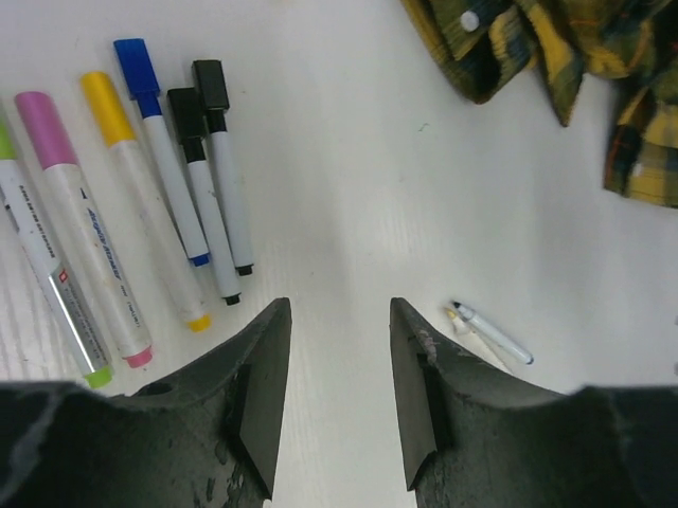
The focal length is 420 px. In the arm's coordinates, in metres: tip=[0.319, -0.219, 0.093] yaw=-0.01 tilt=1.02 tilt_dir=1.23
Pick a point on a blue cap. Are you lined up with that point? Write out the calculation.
Blue cap: pixel (132, 53)
Going straight down, the gripper lands at: (270, 297)
Gap right in the image ≈ -0.069 m
Gap up in the image ≈ 0.108 m
Image right, in the arm's axes = (cos(yaw), sin(yaw)) = (cos(-0.01), sin(-0.01)) = (1.000, -0.010)
Image up, in the arm's axes = (-sin(yaw), cos(yaw)) = (0.010, 1.000)
Move = gap right × image right + gap up × image up = -0.069 × (1.000, -0.010) + 0.108 × (0.010, 1.000) = (-0.068, 0.109) m
Goal = tip + move = (0.319, -0.219) + (-0.068, 0.109) = (0.251, -0.110) m
Distance to move = √((-0.068)² + 0.109²) = 0.128 m
Lined up (within 0.02 m)? 0.128 ≥ 0.02, so no
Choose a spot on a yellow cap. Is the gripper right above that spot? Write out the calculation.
Yellow cap: pixel (100, 92)
Going straight down, the gripper lands at: (270, 297)
Gap right in the image ≈ -0.081 m
Gap up in the image ≈ 0.089 m
Image right, in the arm's axes = (cos(yaw), sin(yaw)) = (cos(-0.01), sin(-0.01)) = (1.000, -0.010)
Image up, in the arm's axes = (-sin(yaw), cos(yaw)) = (0.010, 1.000)
Move = gap right × image right + gap up × image up = -0.081 × (1.000, -0.010) + 0.089 × (0.010, 1.000) = (-0.080, 0.090) m
Goal = tip + move = (0.319, -0.219) + (-0.080, 0.090) = (0.239, -0.129) m
Distance to move = √((-0.080)² + 0.090²) = 0.120 m
Lined up (within 0.02 m)? 0.120 ≥ 0.02, so no
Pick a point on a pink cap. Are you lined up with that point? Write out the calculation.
Pink cap: pixel (36, 106)
Going straight down, the gripper lands at: (270, 297)
Gap right in the image ≈ -0.103 m
Gap up in the image ≈ 0.080 m
Image right, in the arm's axes = (cos(yaw), sin(yaw)) = (cos(-0.01), sin(-0.01)) = (1.000, -0.010)
Image up, in the arm's axes = (-sin(yaw), cos(yaw)) = (0.010, 1.000)
Move = gap right × image right + gap up × image up = -0.103 × (1.000, -0.010) + 0.080 × (0.010, 1.000) = (-0.102, 0.081) m
Goal = tip + move = (0.319, -0.219) + (-0.102, 0.081) = (0.217, -0.138) m
Distance to move = √((-0.102)² + 0.081²) = 0.130 m
Lined up (within 0.02 m)? 0.130 ≥ 0.02, so no
